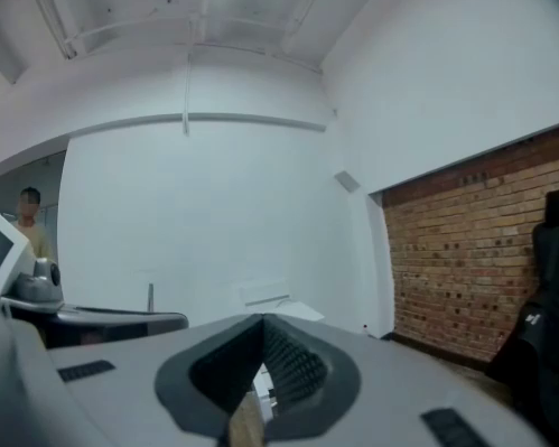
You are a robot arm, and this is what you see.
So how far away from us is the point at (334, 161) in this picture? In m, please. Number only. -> 1.44
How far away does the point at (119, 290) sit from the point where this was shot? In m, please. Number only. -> 0.75
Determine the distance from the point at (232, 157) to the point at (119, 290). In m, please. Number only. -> 1.17
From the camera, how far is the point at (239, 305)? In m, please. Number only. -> 1.01
